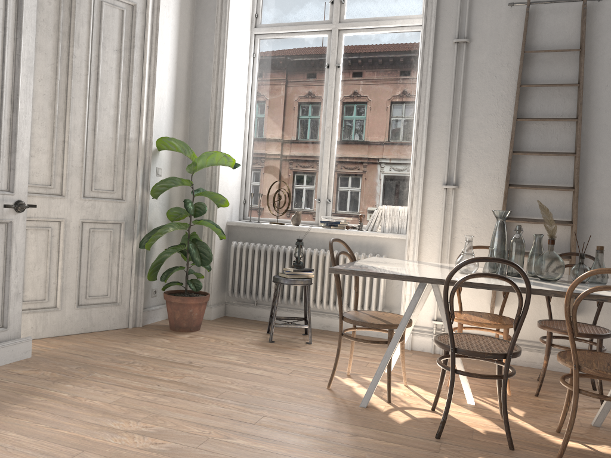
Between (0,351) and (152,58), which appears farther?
(152,58)

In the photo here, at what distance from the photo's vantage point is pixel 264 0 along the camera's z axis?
17.5ft

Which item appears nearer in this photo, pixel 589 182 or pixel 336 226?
pixel 589 182

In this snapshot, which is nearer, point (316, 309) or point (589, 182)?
point (589, 182)

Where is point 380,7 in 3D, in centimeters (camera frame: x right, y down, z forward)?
(70, -212, 495)

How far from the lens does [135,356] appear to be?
12.0ft

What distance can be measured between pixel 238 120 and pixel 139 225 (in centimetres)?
150

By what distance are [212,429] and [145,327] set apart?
222 centimetres

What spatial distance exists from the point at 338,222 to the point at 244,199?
1119mm

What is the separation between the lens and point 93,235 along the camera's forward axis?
13.8 feet

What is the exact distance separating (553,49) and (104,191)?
3649 mm

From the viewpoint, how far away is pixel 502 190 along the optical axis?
4139 millimetres

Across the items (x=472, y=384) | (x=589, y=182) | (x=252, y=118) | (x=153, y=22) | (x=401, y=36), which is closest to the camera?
(x=472, y=384)

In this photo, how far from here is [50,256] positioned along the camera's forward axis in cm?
397

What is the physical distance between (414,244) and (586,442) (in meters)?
2.00

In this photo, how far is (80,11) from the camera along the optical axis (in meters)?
3.98

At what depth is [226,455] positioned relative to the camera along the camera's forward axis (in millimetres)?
2278

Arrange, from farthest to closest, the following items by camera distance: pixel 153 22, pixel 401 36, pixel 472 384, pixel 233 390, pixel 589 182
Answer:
pixel 401 36, pixel 153 22, pixel 589 182, pixel 472 384, pixel 233 390

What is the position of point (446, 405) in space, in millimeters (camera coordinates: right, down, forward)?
(698, 852, 2616)

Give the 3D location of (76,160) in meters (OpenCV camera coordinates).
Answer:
(-1.75, -0.56, 4.04)

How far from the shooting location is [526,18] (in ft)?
13.0

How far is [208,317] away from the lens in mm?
5000

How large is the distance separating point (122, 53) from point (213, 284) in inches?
85.4
